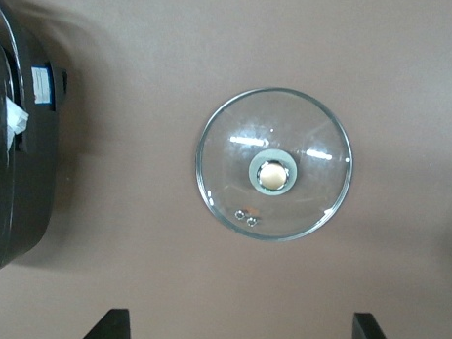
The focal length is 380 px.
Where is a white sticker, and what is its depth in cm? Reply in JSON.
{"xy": [40, 72], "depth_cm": 47.4}
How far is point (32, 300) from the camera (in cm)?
64.7
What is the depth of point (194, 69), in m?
0.56
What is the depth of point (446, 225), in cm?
60.6
